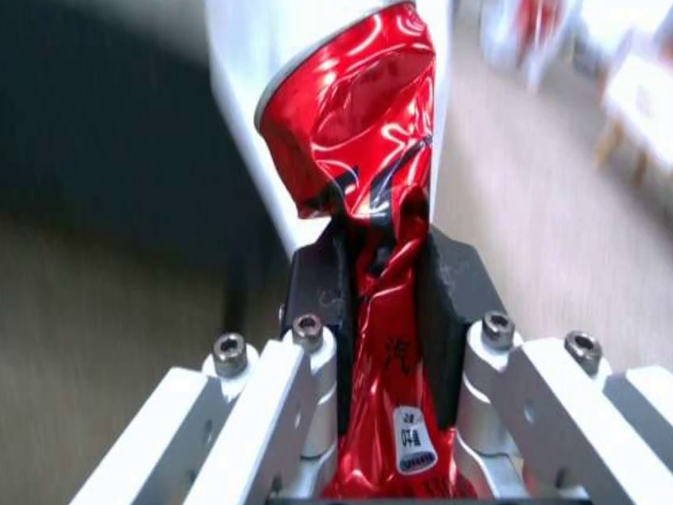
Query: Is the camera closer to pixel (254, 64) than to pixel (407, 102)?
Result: No
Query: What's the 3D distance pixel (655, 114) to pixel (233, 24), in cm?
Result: 165.3
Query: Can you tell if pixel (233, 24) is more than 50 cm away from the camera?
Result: No
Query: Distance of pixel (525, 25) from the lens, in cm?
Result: 187.1
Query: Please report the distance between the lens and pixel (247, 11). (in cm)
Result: 20.7
